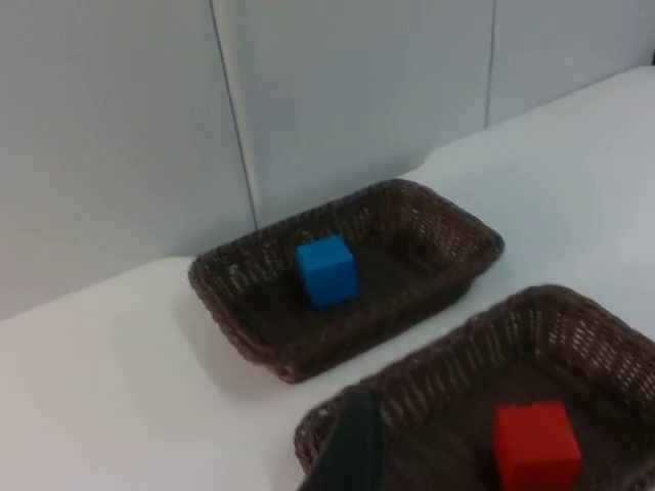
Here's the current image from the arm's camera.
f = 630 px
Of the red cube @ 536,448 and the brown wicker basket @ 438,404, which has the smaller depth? the red cube
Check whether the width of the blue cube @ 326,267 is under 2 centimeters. no
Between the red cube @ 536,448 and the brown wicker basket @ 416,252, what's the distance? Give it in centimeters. about 30.8 centimeters
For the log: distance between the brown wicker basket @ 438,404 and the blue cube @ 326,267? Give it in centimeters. about 17.2 centimeters
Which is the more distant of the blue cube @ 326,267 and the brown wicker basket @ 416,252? the brown wicker basket
